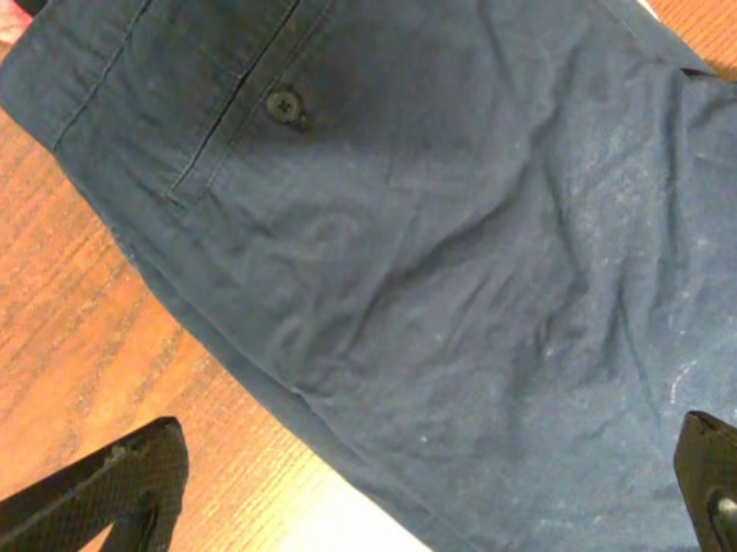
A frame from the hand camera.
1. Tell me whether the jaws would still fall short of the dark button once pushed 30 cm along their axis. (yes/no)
No.
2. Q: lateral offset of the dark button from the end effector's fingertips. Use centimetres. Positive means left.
6.9
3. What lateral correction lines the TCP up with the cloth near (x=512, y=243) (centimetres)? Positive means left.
-4.1
